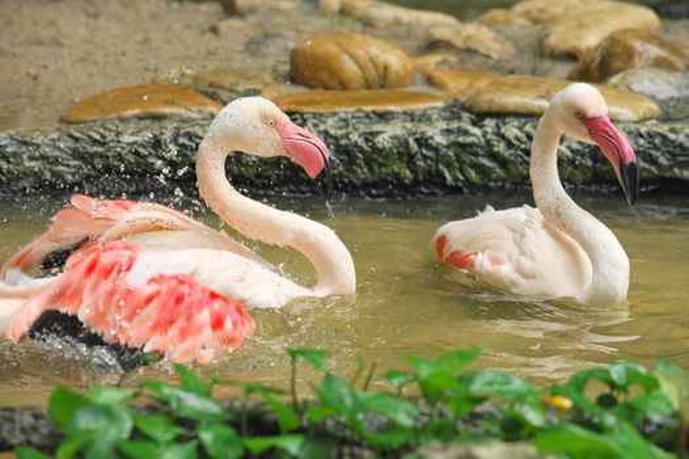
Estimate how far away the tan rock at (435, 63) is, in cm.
1612.5
